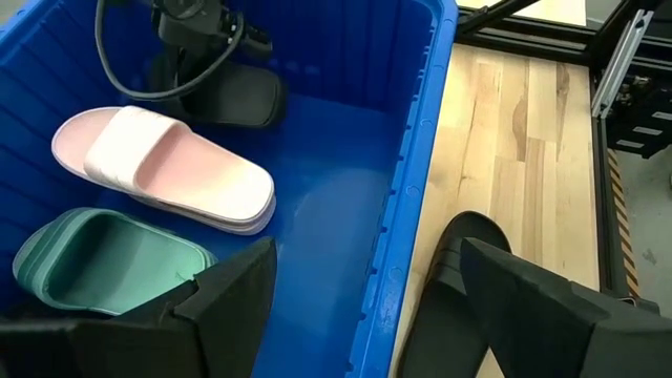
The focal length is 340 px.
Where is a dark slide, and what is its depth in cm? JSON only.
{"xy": [446, 342], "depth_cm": 36.6}
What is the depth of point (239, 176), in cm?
40.7
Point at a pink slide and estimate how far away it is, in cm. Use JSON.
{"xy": [129, 148], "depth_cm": 36.5}
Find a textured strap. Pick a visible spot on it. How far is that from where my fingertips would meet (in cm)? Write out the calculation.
Where the fingertips would meet: pixel (370, 251), depth: about 11.0 cm
Textured strap: pixel (139, 126), depth: about 38.0 cm
Ahead = object depth - fingertip depth = 38.0 - 11.0 = 27.0 cm
Right of the fingertips: about -23.5 cm
Down from the fingertips: about -9.3 cm
Distance = sqrt(ahead^2 + right^2 + down^2) = sqrt(27.0^2 + (-23.5)^2 + (-9.3)^2) = 37.0 cm
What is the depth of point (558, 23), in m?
0.591
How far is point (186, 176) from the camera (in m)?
0.398
